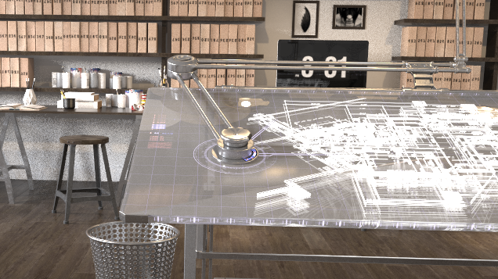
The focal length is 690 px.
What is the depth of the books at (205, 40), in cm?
529.0
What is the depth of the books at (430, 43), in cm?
521.3
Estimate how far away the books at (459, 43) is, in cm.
519.6
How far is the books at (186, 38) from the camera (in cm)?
529.6
